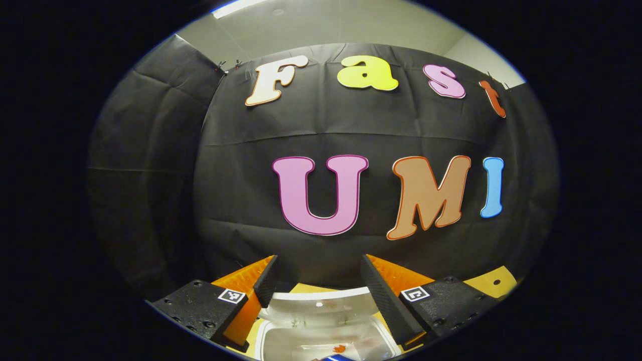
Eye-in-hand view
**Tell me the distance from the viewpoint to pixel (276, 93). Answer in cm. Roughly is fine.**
About 52 cm from the camera.

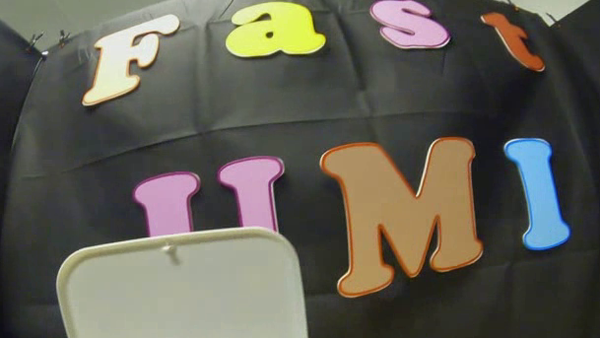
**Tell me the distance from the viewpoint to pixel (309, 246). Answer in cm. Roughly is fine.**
About 54 cm from the camera.

